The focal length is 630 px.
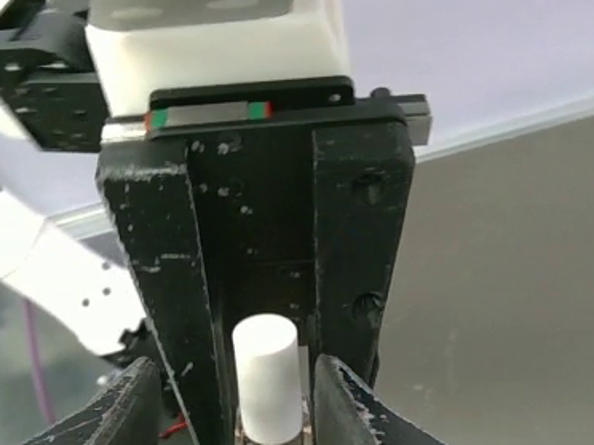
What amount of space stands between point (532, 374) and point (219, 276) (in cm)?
45.2

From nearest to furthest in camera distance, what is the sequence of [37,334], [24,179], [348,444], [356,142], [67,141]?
[348,444]
[356,142]
[67,141]
[37,334]
[24,179]

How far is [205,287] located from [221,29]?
59 millimetres

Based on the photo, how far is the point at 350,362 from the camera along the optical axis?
0.16 metres

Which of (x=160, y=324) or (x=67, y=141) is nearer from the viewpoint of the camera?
(x=160, y=324)

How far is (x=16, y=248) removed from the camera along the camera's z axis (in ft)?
1.48

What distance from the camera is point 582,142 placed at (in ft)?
2.29

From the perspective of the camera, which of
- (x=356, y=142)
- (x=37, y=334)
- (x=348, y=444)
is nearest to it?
(x=348, y=444)

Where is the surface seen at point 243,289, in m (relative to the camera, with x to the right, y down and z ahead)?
(-0.016, 0.020, 0.180)

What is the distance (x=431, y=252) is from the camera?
25.88 inches

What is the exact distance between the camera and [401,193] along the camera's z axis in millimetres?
142

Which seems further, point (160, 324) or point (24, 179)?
point (24, 179)

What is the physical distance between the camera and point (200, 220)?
16.3 centimetres

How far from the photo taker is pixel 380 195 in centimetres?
14.2

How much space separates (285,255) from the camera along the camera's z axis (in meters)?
0.17

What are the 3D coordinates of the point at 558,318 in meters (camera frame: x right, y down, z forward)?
(0.236, 0.087, 0.576)

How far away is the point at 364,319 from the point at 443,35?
616mm

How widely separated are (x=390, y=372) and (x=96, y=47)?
49.1cm

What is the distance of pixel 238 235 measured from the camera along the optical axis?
6.56 inches

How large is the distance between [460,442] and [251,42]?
46.7 centimetres

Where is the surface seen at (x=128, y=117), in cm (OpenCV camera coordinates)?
(-4.2, -2.6, 15.6)

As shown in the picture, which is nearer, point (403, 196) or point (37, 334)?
point (403, 196)
